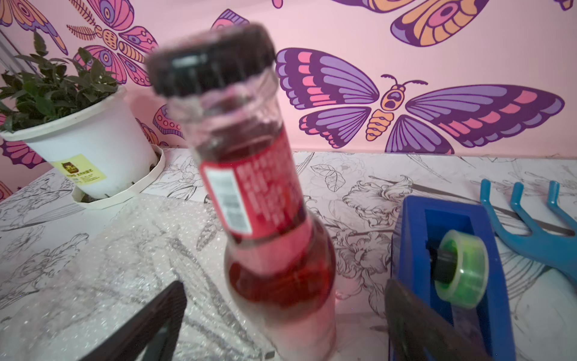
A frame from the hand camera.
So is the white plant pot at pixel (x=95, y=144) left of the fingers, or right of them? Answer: Left
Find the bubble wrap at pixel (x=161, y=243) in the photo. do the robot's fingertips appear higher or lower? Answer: Lower
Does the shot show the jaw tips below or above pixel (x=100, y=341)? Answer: Above
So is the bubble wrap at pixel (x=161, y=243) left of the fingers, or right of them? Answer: Left
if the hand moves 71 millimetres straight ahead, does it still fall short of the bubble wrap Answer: Yes
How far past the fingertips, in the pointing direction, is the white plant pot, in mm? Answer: 237 millimetres
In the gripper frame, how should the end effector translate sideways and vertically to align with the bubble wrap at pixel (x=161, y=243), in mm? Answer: Left by 172 millimetres, then down by 113 millimetres
